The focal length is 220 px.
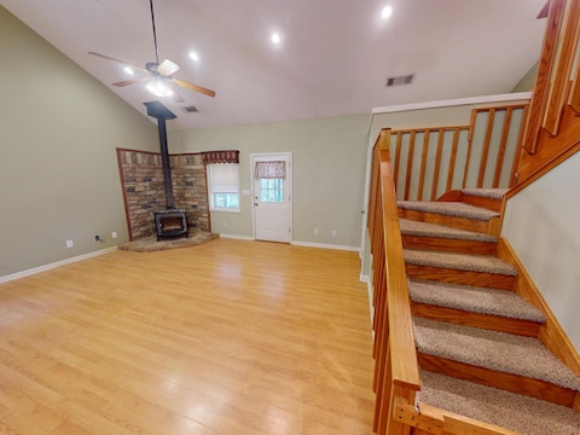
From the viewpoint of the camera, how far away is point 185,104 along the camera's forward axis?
4301 millimetres

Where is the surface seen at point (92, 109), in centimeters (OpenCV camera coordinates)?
(-346, -190, 389)

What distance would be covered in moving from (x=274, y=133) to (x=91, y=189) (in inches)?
138

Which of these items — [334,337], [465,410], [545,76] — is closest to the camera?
[465,410]

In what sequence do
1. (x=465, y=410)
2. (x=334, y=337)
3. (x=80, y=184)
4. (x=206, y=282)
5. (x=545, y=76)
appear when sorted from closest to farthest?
(x=465, y=410)
(x=545, y=76)
(x=334, y=337)
(x=206, y=282)
(x=80, y=184)

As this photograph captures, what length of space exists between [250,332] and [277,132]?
364 centimetres

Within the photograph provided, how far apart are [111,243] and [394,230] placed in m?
5.13

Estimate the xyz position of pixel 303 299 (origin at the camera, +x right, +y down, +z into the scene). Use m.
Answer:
(0.17, 0.98, 2.64)

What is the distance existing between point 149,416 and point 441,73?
459cm

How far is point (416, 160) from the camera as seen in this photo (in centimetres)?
258

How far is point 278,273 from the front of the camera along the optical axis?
333 cm

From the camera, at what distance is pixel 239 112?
4.27 m

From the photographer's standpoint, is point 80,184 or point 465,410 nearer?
point 465,410

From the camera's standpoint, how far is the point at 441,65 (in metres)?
2.87

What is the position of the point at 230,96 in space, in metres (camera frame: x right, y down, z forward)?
(-1.04, -2.13, 3.87)

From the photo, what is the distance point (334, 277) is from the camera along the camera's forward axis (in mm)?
3196

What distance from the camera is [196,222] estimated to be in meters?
5.48

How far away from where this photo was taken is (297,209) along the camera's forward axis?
458cm

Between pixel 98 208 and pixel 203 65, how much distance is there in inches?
125

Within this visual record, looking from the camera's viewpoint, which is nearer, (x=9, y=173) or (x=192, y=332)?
(x=192, y=332)

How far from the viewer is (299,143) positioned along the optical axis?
4.31 metres

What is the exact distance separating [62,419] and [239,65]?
4.04m

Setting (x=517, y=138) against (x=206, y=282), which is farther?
(x=206, y=282)
